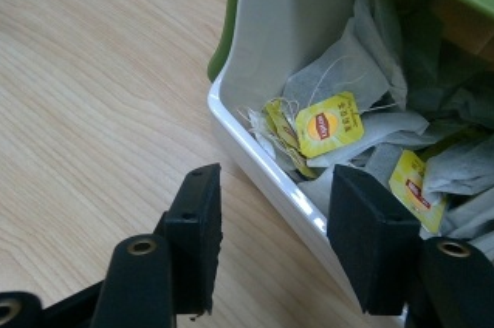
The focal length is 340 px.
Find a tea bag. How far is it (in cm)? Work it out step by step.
Position in the image: (344, 71)
Opposite edges: (319, 58), (368, 108)
Size in pixels = sqrt((368 - 319)^2 + (108 - 58)^2) = 70 px
Real size ≈ 3.5 cm
Distance = focal length * real size / size in pixels = 340 * 3.5 / 70 = 17.0 cm
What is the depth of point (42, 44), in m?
0.26
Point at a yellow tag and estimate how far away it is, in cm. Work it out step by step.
Position in the image: (329, 121)
Opposite edges: (298, 136), (358, 113)
Size in pixels = sqrt((358 - 298)^2 + (136 - 113)^2) = 64 px
Real size ≈ 3.0 cm
Distance = focal length * real size / size in pixels = 340 * 3.0 / 64 = 15.9 cm
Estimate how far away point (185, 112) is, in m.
0.23
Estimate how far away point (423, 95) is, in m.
0.17
